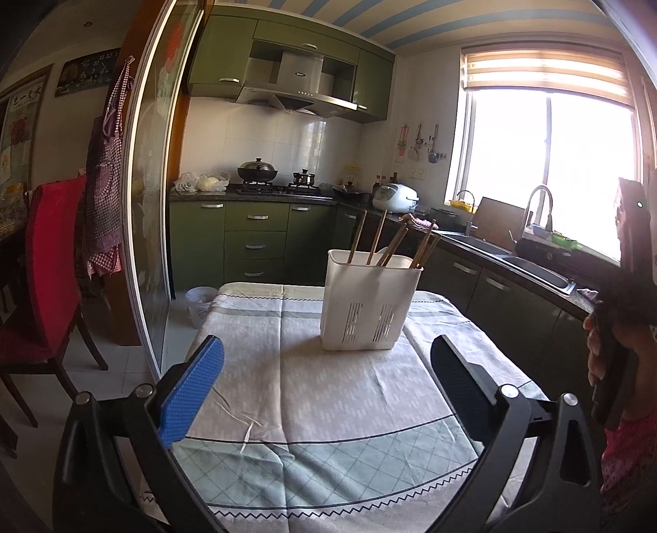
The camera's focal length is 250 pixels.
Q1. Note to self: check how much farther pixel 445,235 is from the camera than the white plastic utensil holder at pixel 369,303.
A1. How much farther pixel 445,235 is than the white plastic utensil holder at pixel 369,303 from the camera: 0.91 m.

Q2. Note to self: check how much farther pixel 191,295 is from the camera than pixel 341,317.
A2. How much farther pixel 191,295 is than pixel 341,317 from the camera: 1.08 m.

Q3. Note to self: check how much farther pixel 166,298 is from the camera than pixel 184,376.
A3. How much farther pixel 166,298 is than pixel 184,376 from the camera: 1.40 m.

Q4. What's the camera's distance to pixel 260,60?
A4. The camera's distance to pixel 260,60 comes out to 1.63 m.

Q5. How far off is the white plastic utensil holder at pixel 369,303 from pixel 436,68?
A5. Between pixel 436,68 and the white plastic utensil holder at pixel 369,303, the distance is 2.25 m.

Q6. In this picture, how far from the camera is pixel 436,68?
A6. From where the picture was taken, pixel 436,68 is about 1.49 m away.

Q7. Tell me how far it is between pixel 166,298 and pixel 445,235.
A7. From pixel 166,298 to pixel 445,235 it is 1.81 m.

